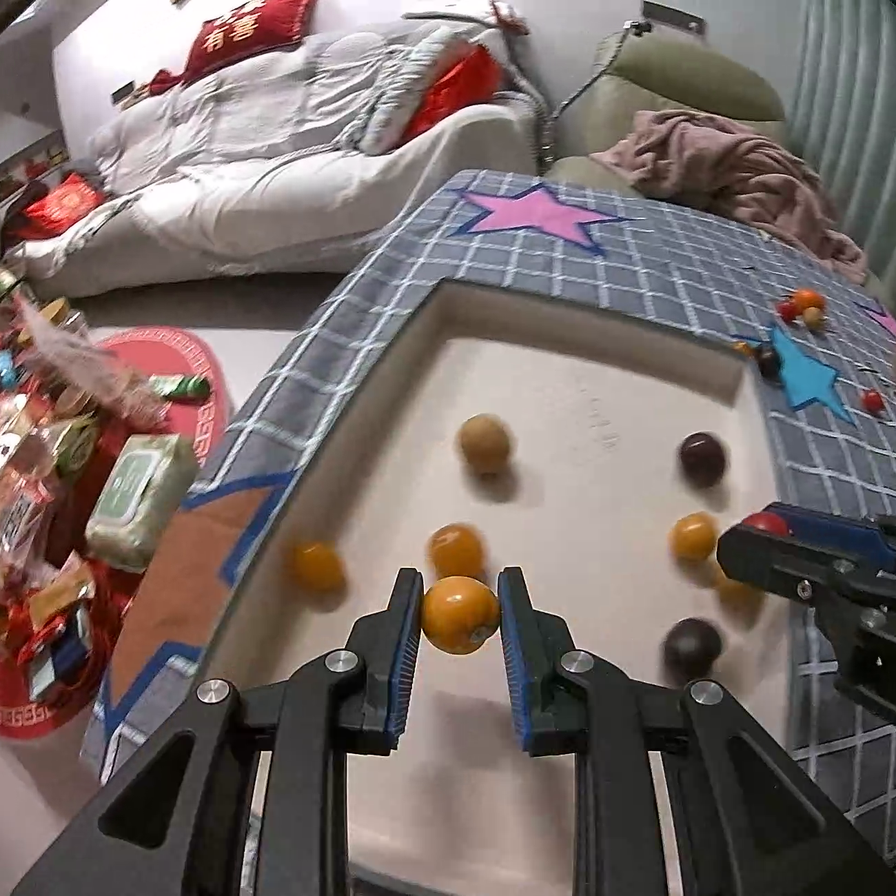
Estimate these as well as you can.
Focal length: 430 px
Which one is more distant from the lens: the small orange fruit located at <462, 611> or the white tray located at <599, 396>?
The white tray
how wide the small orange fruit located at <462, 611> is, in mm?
Roughly 21 mm
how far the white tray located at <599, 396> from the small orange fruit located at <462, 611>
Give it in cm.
Roughly 17.0 cm
